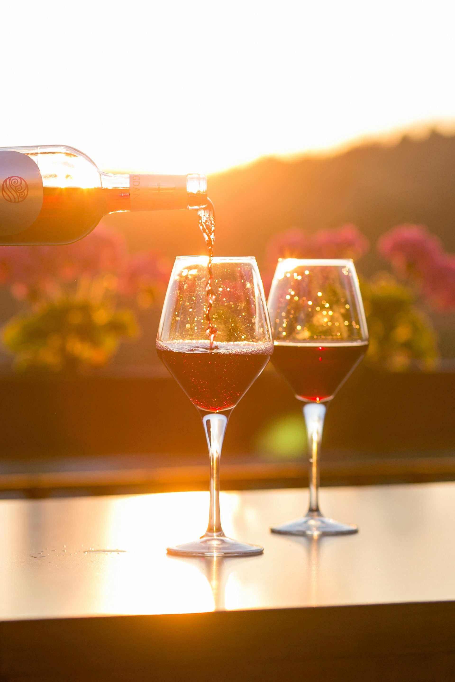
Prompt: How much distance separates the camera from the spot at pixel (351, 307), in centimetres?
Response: The depth is 115.6 cm.

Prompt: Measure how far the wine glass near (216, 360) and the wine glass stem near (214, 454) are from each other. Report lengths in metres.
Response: About 0.070 m.

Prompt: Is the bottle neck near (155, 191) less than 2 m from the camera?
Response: yes

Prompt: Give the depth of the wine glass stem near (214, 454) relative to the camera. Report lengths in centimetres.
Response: It's 102.4 cm away.

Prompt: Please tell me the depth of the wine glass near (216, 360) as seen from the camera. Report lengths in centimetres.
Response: 104.0 cm, roughly.

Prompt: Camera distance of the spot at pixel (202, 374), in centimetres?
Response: 104.3 cm from the camera.

